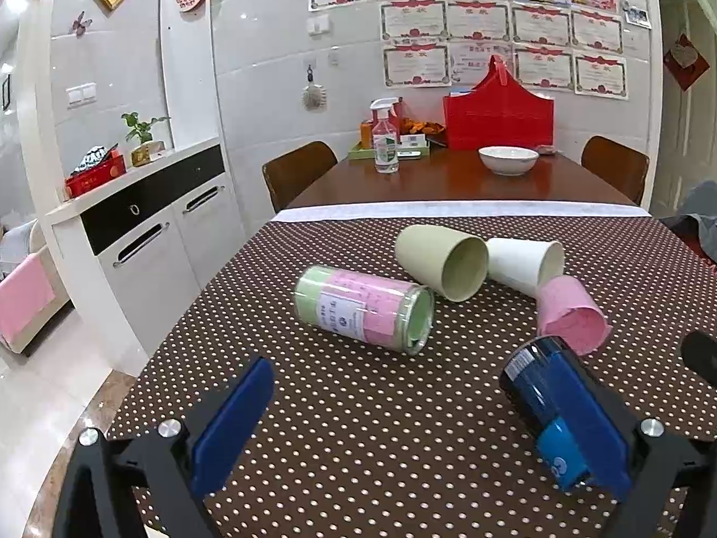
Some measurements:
Grasp planning: width of the white cup at <525, 265>, in cm? A rough figure will do. Number only.
6
distance camera the white cup at <525, 265>
[cm] A rough figure will do. Number only.
36
Distance between the white cup at <525, 265> and the pink-papered cup at <569, 314> please
[cm] A rough figure will do. Number only.
9
